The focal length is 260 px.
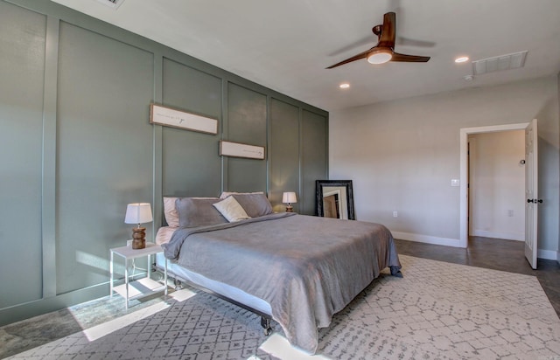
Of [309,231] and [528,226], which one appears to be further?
[528,226]

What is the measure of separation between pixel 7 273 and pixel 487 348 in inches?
147

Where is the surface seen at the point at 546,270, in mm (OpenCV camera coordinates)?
(3497, 1189, 3418)

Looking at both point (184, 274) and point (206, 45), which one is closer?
point (184, 274)

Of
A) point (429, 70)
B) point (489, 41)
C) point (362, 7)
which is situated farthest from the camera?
point (429, 70)

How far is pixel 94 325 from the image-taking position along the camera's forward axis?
2137 millimetres

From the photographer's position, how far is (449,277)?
316cm

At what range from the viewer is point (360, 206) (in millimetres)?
5758

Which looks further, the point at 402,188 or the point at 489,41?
the point at 402,188

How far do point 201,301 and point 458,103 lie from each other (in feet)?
16.9

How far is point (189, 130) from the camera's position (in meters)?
3.45

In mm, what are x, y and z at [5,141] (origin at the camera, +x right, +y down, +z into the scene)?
(-2267, -322, 2152)

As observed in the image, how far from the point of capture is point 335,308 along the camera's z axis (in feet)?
6.47

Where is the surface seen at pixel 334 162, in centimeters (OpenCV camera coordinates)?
(130, -43, 620)

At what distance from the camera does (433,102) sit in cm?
489

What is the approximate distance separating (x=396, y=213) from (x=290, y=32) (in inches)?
160

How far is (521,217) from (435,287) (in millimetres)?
3806

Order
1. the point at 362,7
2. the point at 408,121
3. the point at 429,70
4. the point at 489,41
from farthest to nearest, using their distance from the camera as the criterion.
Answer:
the point at 408,121 → the point at 429,70 → the point at 489,41 → the point at 362,7

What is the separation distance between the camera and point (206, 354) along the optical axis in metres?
1.77

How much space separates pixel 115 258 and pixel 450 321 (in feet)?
10.6

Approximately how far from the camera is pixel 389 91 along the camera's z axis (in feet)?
15.6

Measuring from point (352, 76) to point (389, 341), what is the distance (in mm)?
3545

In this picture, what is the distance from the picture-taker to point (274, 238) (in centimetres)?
246
